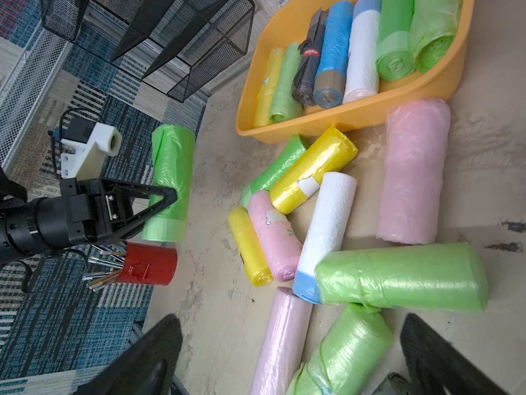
In the photo, is the pink roll at 418,122 right or left of the longer light green roll at 330,380?
right
Which way does the pink roll at 418,122 have to go in the picture to reach the longer light green roll at 330,380? Up or down?
down
After a forward step of 94 millimeters, would the gripper's fingertips sit short of the pink roll at 418,122? Yes or no?
yes
